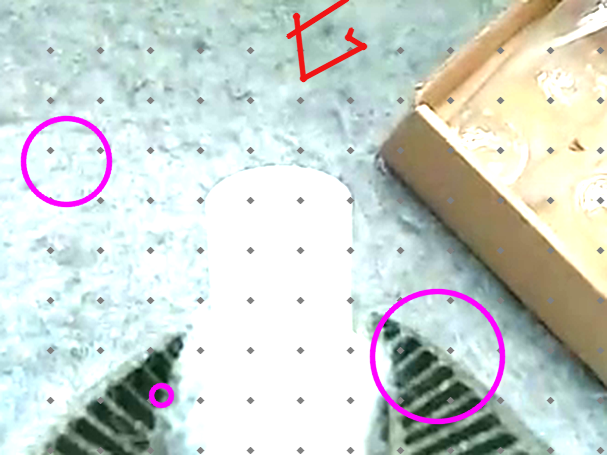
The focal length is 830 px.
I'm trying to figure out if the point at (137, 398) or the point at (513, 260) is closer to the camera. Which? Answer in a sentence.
Measured from the camera, the closer of the point at (137, 398) and the point at (513, 260) is the point at (137, 398).
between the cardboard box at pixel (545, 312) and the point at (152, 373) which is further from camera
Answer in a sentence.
Of the cardboard box at pixel (545, 312) and the point at (152, 373), the one farther from the camera is the cardboard box at pixel (545, 312).
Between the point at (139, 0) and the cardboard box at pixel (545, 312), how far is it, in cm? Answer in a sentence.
The Euclidean distance from the cardboard box at pixel (545, 312) to the point at (139, 0) measures 20.9 centimeters.
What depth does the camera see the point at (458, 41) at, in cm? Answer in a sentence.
From the lens, the point at (458, 41) is about 39.2 centimeters away.
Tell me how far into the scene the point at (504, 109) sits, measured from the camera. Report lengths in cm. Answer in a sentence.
The point at (504, 109) appears at a camera distance of 38.2 centimeters.
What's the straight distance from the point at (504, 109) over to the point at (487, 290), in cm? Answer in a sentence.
The segment joining the point at (504, 109) and the point at (487, 290) has a length of 8.9 centimeters.
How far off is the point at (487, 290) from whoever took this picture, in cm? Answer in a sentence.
In camera coordinates, the point at (487, 290) has a depth of 34.5 centimeters.
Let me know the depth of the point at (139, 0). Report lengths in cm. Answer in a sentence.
Along the camera's viewing axis, the point at (139, 0) is 34.5 centimeters out.
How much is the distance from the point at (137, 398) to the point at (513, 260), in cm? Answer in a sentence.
The point at (513, 260) lies at a distance from the point at (137, 398) of about 24.6 centimeters.
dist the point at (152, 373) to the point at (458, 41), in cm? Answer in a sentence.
The direct distance between the point at (152, 373) and the point at (458, 41) works out to 31.2 centimeters.
